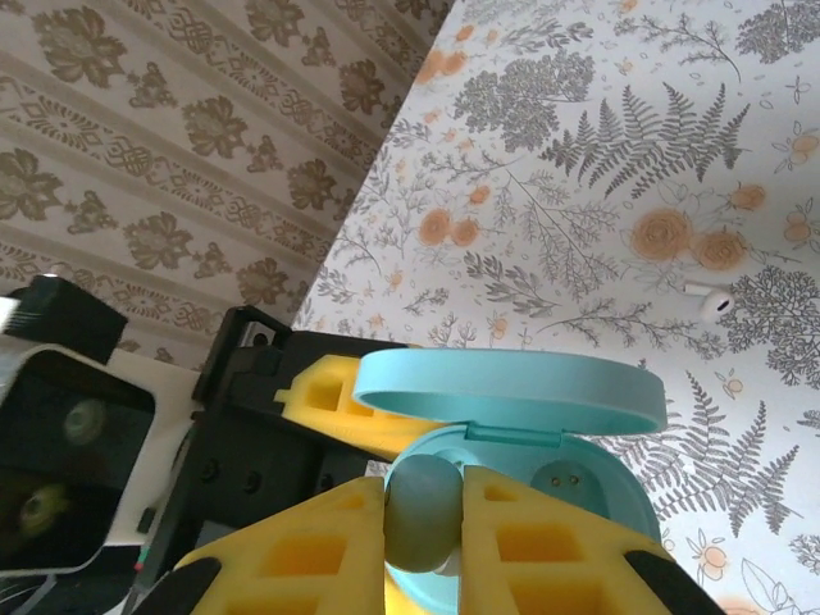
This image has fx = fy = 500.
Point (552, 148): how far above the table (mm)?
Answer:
0 millimeters
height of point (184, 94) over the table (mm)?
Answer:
197 millimeters
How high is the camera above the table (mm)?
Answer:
357 millimeters
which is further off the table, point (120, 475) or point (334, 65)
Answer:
Point (120, 475)
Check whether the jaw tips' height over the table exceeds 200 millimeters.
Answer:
Yes
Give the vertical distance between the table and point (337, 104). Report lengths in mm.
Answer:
35 millimeters
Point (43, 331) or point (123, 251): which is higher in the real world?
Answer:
Point (43, 331)
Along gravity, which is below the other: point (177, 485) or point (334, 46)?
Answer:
Point (334, 46)
